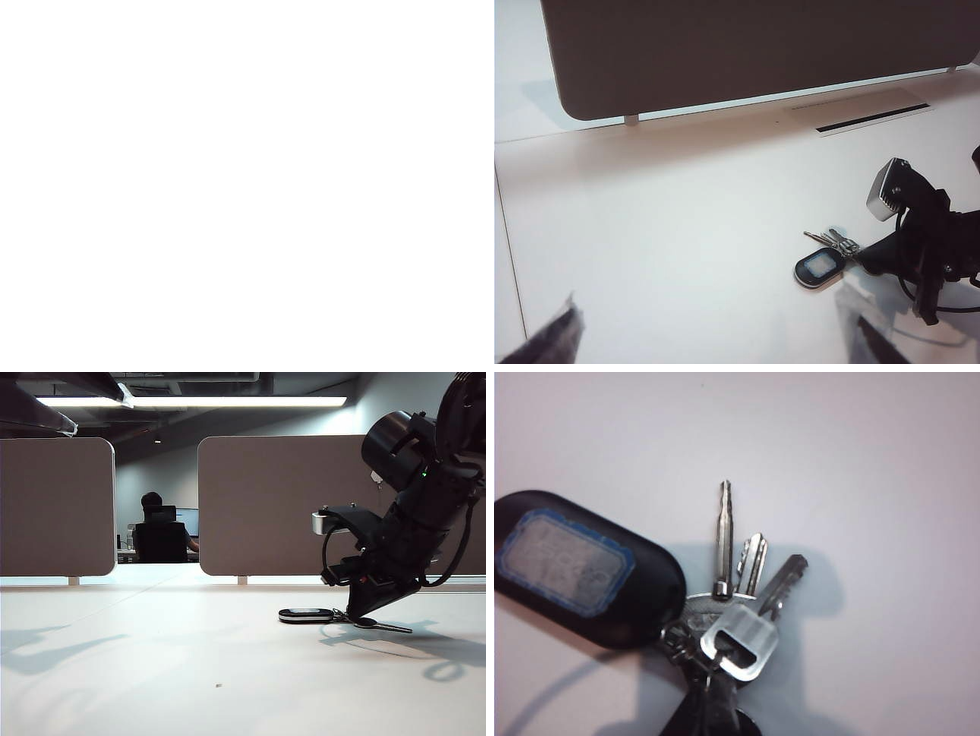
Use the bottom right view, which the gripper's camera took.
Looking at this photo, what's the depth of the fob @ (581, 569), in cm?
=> Roughly 10.3 cm.
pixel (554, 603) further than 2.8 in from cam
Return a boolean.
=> True
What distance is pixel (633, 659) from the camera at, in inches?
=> Roughly 4.3 in.
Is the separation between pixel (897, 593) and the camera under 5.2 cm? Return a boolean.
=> False
